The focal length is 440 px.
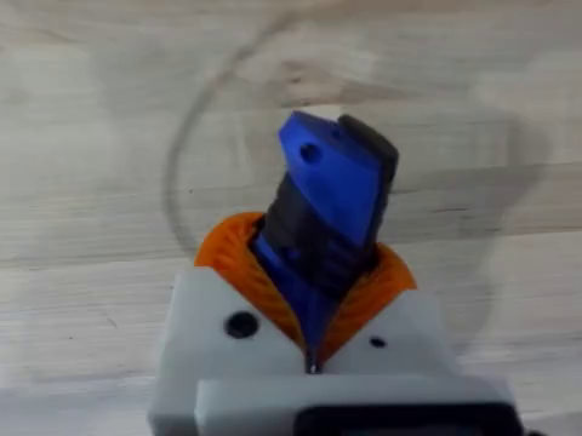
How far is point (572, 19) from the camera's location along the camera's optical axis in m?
0.244

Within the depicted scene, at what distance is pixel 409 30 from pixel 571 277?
195mm

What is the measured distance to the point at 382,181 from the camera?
163 mm

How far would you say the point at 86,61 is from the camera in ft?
0.865

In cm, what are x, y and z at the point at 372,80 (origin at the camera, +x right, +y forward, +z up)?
(4.8, 26.0, 8.2)

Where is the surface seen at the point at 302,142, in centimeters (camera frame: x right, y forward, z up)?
(0.4, 16.6, 2.9)

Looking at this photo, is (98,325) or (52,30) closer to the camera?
(52,30)

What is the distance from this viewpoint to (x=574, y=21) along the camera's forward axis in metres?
0.244

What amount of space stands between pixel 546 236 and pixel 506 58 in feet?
0.386

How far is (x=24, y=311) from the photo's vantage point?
315mm

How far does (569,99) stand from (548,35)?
0.132 ft

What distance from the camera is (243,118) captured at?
0.886ft

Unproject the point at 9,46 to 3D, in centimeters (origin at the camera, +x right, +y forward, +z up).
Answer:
(-16.5, 26.3, 10.1)

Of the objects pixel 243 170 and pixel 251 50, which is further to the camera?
pixel 243 170

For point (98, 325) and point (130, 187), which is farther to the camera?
point (98, 325)

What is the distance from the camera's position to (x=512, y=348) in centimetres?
30.9

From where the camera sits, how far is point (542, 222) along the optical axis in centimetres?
28.2

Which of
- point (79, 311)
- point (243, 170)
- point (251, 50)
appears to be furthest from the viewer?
point (79, 311)

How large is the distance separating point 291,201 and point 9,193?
0.715 feet

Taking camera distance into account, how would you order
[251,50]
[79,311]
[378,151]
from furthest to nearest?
[79,311]
[251,50]
[378,151]

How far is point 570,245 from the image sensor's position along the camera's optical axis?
0.286 meters

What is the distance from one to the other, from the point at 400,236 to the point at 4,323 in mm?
281

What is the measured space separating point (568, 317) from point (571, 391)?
6.1 cm
